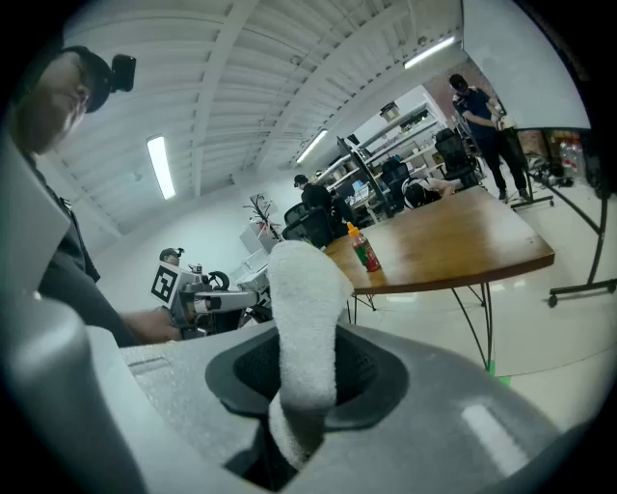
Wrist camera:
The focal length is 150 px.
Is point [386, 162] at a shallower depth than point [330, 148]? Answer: yes
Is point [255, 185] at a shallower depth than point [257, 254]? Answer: no
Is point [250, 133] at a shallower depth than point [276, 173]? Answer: yes
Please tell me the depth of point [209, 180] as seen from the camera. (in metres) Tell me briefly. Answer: Point [209, 180] sits 2.65m from the camera.
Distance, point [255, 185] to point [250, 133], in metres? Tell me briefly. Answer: Measured in 3D, the distance from point [255, 185] to point [250, 133] is 1.27m.
